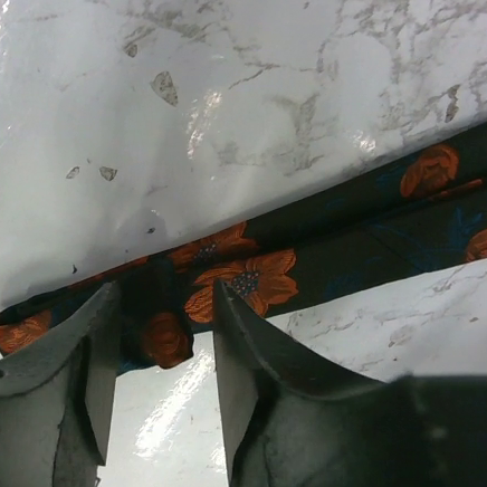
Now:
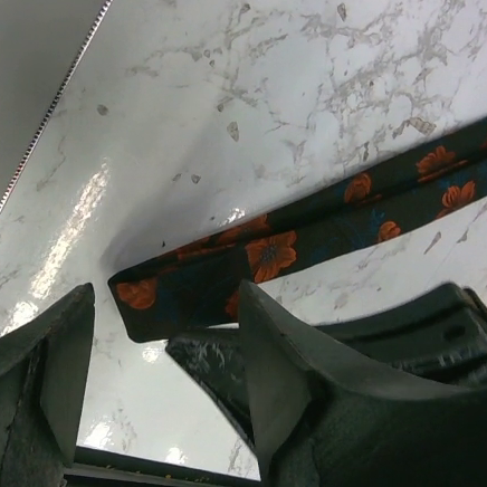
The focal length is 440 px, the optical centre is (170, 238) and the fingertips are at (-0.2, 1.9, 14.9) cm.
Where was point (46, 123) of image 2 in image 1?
out of view
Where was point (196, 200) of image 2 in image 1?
[115, 206]
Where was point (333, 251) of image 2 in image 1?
[373, 278]
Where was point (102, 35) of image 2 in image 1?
out of view
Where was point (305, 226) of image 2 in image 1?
[313, 241]
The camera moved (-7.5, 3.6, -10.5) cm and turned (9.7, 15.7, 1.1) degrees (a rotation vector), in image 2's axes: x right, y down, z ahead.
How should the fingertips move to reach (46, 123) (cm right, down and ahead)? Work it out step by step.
In image 1: out of view, so can't triangulate
Depth ≈ 20.3 cm
Right of the camera = (x - centre x) · depth / focal length = (46 - 170) · 20.3 / 440 = -5.7 cm
Down from the camera = (y - centre y) · depth / focal length = (123 - 238) · 20.3 / 440 = -5.3 cm
From the fingertips = (right, down, depth) - fingertips = (-5.7, -5.3, 20.3) - (-0.2, 1.9, 14.9) = (-5.5, -7.2, 5.4) cm
Between the fingers? no
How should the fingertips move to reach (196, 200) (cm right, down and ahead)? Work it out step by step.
In image 1: (115, 206)
Lens distortion: small
With the camera's turn undone = (115, 206) rotated by (-9.7, -15.7, -1.1) degrees = (-16, 284)
Shift in x = -16 - 196 = -212 px
Pixels from centre = -16 - 170 = -186 px
Depth = (focal length · move right - pixels from centre · move ahead) / shift = (440 · (-7.5) - (-186) · (-10.5)) / (-212) = (-3300 - 1953) / (-212) = -5253 / (-212) = 24.8 cm
Right of the camera = (x - centre x) · depth / focal length = (196 - 170) · 24.8 / 440 = 1.5 cm
Down from the camera = (y - centre y) · depth / focal length = (200 - 238) · 24.8 / 440 = -2.1 cm
From the fingertips = (right, down, depth) - fingertips = (1.5, -2.1, 24.8) - (-0.2, 1.9, 14.9) = (1.7, -4.0, 9.9) cm
Between the fingers? no
